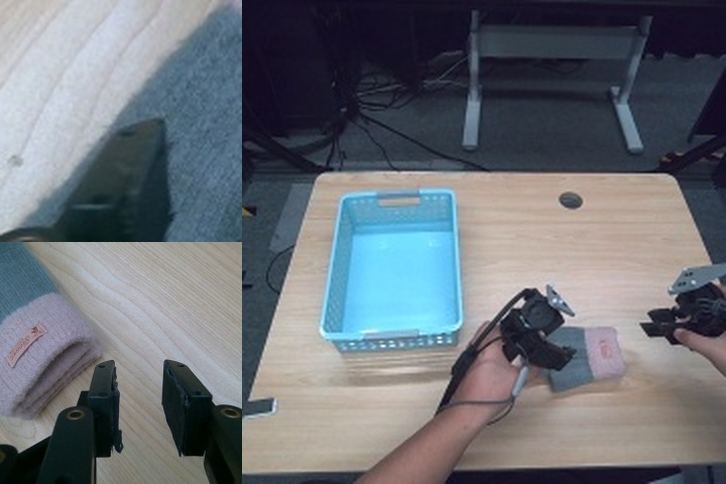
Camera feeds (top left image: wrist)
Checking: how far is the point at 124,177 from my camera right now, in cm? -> About 8.3 cm from the camera.
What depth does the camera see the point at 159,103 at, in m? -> Its depth is about 0.151 m.
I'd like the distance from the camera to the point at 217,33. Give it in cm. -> The depth is 15.1 cm.
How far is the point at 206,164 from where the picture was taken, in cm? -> Depth: 14.0 cm.
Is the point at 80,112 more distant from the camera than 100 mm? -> Yes
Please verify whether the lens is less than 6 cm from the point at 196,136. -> No
